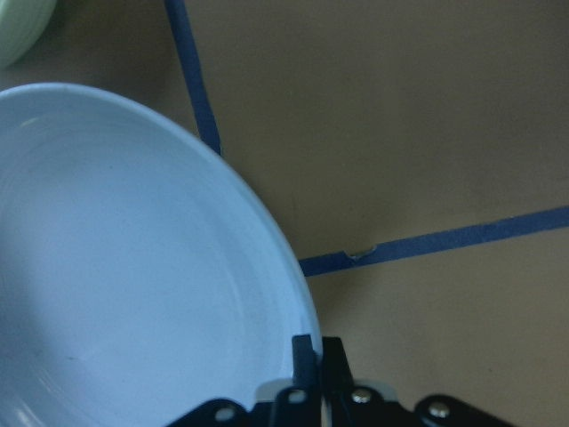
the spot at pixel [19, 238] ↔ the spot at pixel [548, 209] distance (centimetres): 25
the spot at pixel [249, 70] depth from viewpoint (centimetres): 20
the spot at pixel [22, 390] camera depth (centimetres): 20
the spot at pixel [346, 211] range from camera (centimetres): 21
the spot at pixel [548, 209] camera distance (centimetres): 19
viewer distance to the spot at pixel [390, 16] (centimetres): 19
